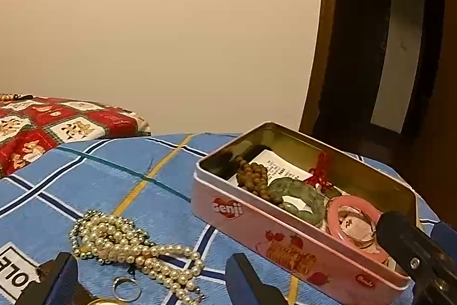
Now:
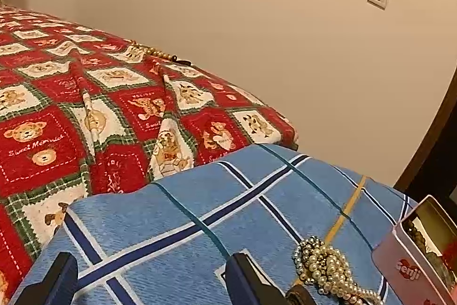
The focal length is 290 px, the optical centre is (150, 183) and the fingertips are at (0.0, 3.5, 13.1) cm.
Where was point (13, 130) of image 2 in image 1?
out of view
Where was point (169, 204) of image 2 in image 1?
out of view
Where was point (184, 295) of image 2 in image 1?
out of view
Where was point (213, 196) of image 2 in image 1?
out of view
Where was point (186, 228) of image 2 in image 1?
out of view
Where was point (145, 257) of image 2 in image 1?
out of view
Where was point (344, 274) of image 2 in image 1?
[125, 237]
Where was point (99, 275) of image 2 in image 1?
out of view
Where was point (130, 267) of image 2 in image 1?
out of view
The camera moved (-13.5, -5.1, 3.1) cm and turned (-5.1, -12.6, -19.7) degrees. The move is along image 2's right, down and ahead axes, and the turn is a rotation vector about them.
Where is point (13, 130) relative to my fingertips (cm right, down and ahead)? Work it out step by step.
Same point in image 1: out of view, so can't triangulate
Depth by eye: about 25.3 cm
Right of the camera: about -13.1 cm
Down from the camera: about -5.1 cm
From the fingertips = (right, down, depth) - fingertips = (-13.1, -5.1, 25.3) - (0.0, 3.5, 13.1) = (-13.1, -8.6, 12.2) cm
Between the fingers? no
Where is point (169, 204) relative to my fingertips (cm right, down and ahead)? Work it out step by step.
Same point in image 1: out of view, so can't triangulate
Depth by eye: about 20.1 cm
Right of the camera = (x - centre x) * depth / focal length = (169 - 150) * 20.1 / 290 = 1.3 cm
Down from the camera = (y - centre y) * depth / focal length = (204 - 183) * 20.1 / 290 = 1.5 cm
From the fingertips = (right, down, depth) - fingertips = (1.3, 1.5, 20.1) - (0.0, 3.5, 13.1) = (1.3, -2.0, 7.0) cm
Between the fingers? no
